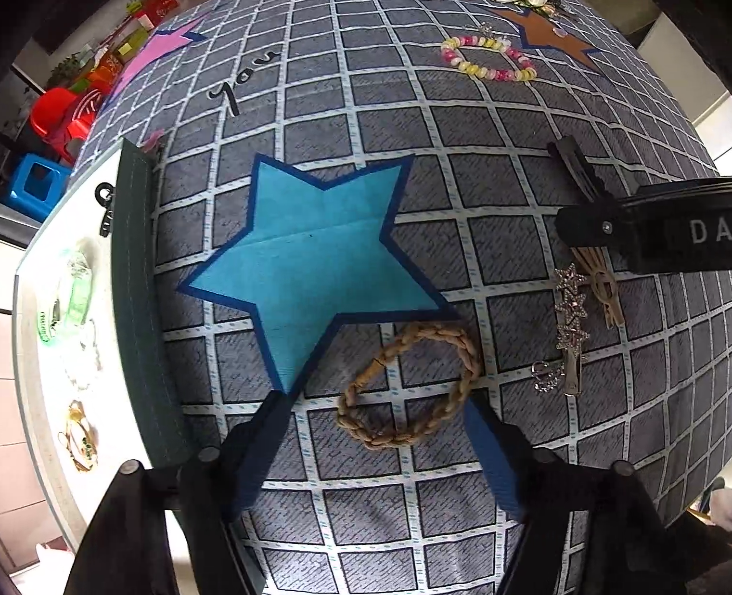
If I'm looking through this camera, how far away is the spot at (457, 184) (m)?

Maybe 0.136 meters.

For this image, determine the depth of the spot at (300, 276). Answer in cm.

I'd estimate 13.3 centimeters.

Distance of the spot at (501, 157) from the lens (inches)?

I'd say 5.4 inches.

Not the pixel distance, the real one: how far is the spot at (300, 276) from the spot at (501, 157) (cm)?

Somewhere around 12.3 centimeters.

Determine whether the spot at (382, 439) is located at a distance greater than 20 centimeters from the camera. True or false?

false

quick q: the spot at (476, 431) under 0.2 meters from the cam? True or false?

true

